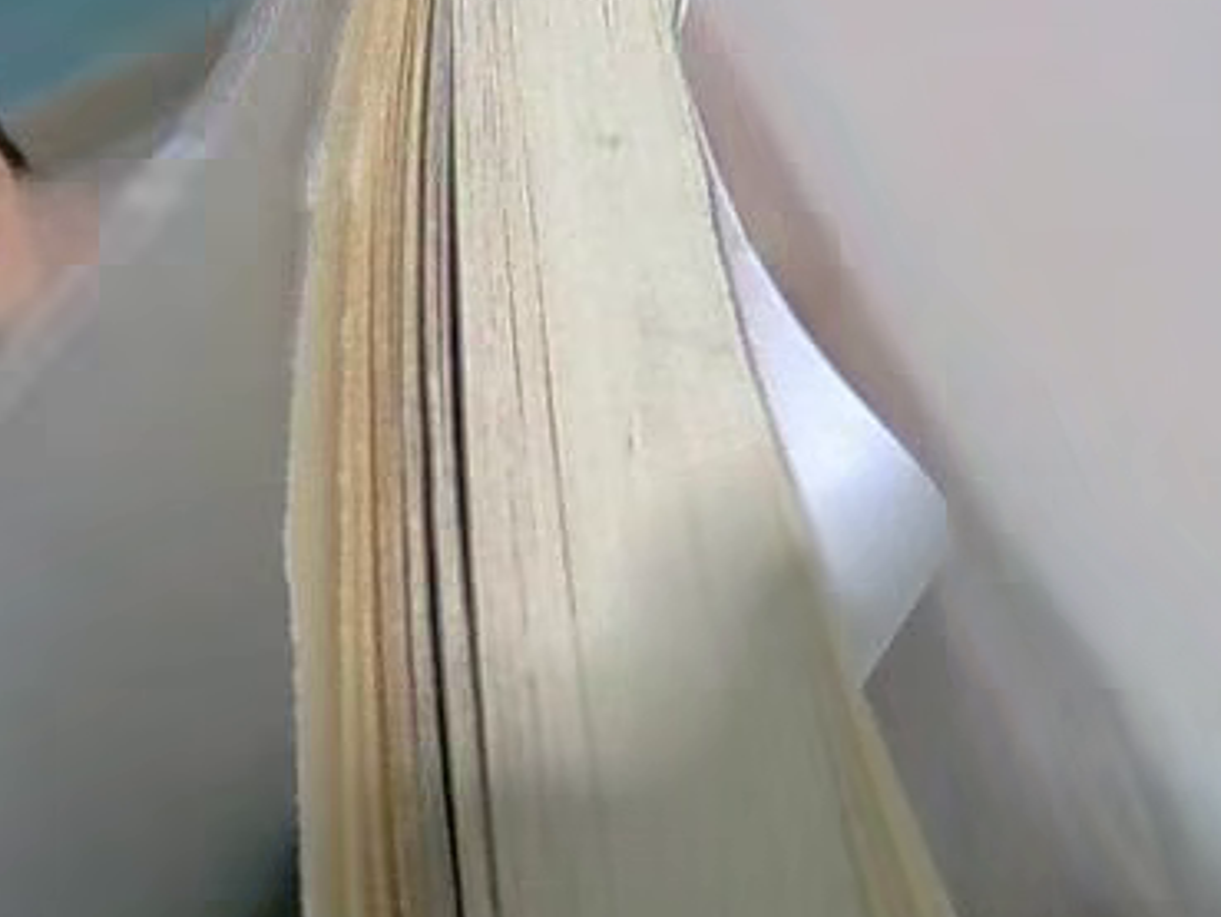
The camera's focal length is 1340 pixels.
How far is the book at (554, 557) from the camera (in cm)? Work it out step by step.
True span: about 2.7 cm
Edge pixels: (294, 632), (797, 489)
Apparent span = sqrt((797 - 294)^2 + (632 - 489)^2) = 523 px
Distance = focal length * true span / apparent span = 1340 * 2.7 / 523 = 6.9 cm
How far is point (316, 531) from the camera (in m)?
0.067
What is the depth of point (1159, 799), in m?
0.266
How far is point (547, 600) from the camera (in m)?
0.065
